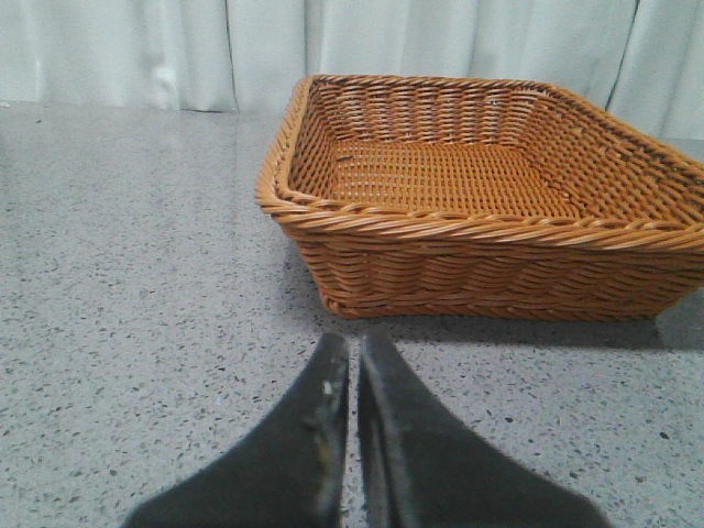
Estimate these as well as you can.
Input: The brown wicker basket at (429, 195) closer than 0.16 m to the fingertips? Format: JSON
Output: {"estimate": false}
